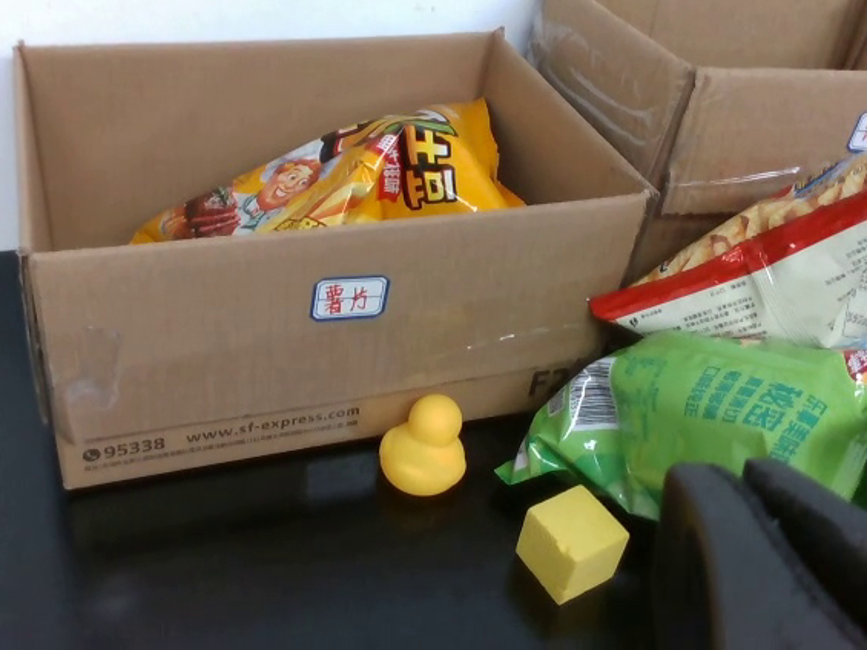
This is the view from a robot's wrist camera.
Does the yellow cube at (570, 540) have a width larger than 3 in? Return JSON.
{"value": false}
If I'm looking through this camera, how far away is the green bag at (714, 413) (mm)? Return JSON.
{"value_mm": 430}
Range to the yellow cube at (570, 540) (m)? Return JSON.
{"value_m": 0.455}
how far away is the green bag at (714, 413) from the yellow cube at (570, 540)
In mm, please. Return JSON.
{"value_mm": 93}
